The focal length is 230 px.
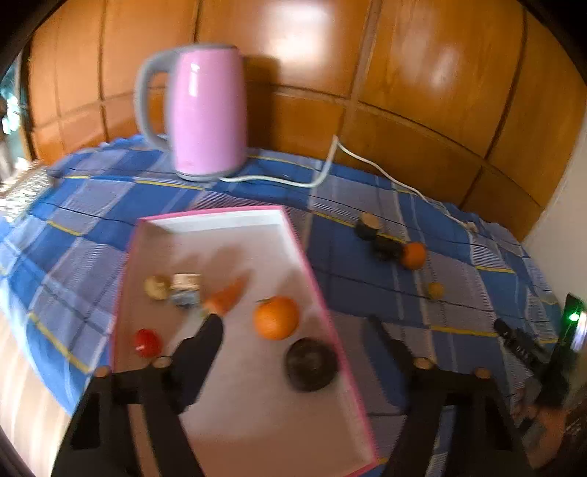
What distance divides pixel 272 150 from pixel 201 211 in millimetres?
318

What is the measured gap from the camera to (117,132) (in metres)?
0.488

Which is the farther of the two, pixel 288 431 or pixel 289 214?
pixel 289 214

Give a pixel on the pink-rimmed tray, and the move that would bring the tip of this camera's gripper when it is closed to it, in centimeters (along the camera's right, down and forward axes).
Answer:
(235,404), offset (-4.5, 8.4, 1.8)

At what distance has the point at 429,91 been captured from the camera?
0.320 meters

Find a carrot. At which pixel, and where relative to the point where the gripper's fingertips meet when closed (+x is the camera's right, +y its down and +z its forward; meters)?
(228, 295), offset (-0.059, 0.003, 0.071)

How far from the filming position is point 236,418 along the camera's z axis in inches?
5.54

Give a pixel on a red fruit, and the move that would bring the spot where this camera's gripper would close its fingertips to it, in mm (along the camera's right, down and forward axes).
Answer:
(148, 342), offset (-120, 38, 20)

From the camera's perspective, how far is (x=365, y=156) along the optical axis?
0.471m

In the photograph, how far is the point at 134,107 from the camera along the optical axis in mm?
432

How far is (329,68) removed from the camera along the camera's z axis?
0.344 metres

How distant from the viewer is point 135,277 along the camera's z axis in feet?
0.656

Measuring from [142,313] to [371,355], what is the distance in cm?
20.6

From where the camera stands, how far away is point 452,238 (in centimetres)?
36.9

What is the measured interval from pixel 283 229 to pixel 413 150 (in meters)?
0.396

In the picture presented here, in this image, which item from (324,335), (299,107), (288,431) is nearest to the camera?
(288,431)

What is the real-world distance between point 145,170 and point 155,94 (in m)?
0.267

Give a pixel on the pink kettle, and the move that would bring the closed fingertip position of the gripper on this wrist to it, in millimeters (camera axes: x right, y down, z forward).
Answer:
(207, 110), offset (-128, -258, 146)

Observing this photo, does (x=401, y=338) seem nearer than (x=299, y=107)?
Yes

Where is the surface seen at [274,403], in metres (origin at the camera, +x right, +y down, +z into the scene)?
(-0.013, 0.120, 0.154)

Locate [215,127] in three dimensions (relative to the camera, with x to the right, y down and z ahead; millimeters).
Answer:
(-120, -203, 302)
